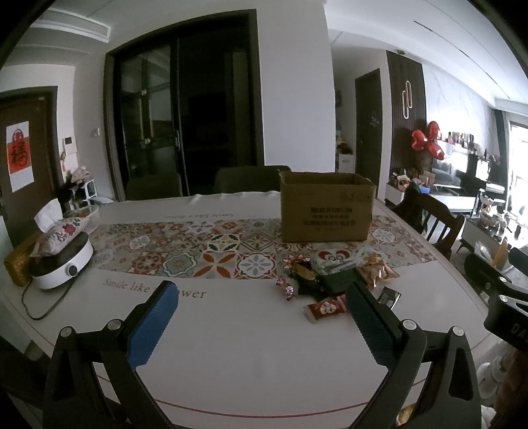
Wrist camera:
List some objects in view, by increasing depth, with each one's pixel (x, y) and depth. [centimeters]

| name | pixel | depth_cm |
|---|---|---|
| red candy packet | [314, 312] | 29.2 |
| small black packet | [388, 297] | 29.6 |
| pink wrapped candy | [287, 290] | 33.6 |
| brown cardboard box | [330, 207] | 45.3 |
| white plastic basket | [92, 216] | 62.7 |
| brown wooden chair | [265, 178] | 93.5 |
| brown wooden chair | [147, 187] | 95.0 |
| red balloon | [419, 142] | 193.5 |

